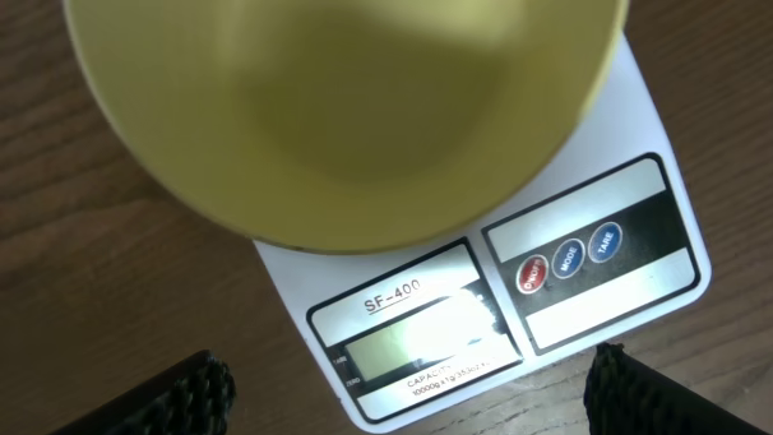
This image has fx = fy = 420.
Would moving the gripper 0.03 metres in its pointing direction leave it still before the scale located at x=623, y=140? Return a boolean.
true
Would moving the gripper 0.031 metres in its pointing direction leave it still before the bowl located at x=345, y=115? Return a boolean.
true
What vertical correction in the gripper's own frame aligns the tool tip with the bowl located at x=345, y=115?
Go 2 inches up.
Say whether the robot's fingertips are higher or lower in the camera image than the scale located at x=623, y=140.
In the camera image, the robot's fingertips appear lower than the scale located at x=623, y=140.
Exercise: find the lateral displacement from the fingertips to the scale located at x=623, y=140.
From here, 3 inches to the right.
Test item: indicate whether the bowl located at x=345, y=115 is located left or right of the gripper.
Hmm, left.
